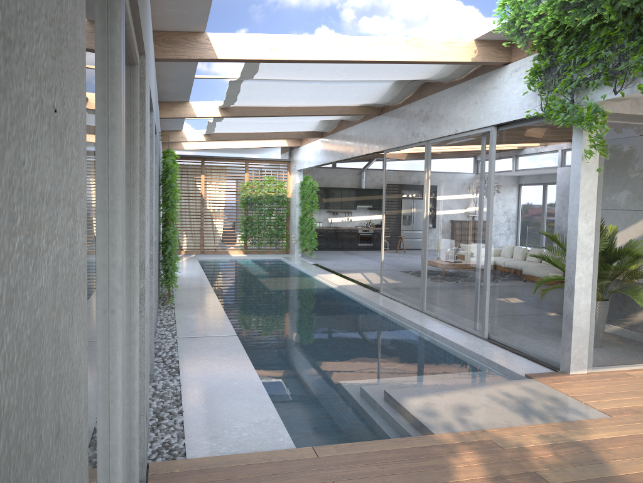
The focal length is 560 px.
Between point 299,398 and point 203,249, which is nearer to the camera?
point 299,398

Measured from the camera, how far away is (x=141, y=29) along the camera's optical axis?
103 inches

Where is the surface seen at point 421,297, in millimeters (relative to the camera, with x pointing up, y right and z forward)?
(-899, 1610, 9008)

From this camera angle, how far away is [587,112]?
5.32 metres

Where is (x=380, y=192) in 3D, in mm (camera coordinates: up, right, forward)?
(1820, 2195, 20822)

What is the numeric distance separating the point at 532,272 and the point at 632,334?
3.88ft

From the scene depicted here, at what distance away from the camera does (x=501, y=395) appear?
16.5 feet

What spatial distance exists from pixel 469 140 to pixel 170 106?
5187 millimetres

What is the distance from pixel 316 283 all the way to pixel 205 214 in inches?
292

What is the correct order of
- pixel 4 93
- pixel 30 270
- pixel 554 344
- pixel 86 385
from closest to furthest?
pixel 4 93 < pixel 30 270 < pixel 86 385 < pixel 554 344

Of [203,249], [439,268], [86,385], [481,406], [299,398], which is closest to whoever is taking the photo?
[86,385]

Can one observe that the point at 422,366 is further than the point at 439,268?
No

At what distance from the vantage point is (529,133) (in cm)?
647

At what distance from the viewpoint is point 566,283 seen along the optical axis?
574 centimetres

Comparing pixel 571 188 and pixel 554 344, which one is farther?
pixel 554 344

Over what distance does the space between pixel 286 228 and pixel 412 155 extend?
968cm

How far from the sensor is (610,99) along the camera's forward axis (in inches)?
205

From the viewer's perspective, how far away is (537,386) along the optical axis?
5287 mm

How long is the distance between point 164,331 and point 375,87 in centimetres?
498

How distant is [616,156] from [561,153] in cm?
52

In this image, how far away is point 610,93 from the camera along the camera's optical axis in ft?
17.0

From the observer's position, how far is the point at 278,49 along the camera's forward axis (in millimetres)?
5938

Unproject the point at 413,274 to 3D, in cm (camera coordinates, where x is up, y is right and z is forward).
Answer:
(-55, 154, 930)
